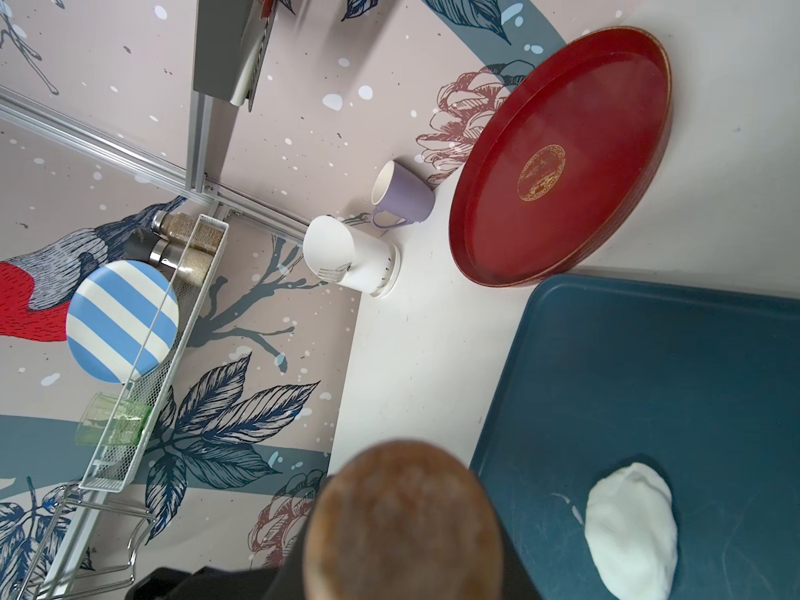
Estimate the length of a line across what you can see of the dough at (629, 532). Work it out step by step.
Real size: about 5.9 cm
Endpoints: (584, 532), (677, 532)
Apparent size = 677 - 584 = 93 px
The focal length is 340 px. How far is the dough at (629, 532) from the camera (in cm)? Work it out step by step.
Depth = focal length * real size / apparent size = 340 * 5.9 / 93 = 21.6 cm
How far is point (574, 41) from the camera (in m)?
0.412
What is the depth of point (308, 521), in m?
0.075
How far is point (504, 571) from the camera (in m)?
0.069
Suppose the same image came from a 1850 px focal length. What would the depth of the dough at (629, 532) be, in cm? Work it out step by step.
Depth = focal length * real size / apparent size = 1850 * 5.9 / 93 = 117.4 cm
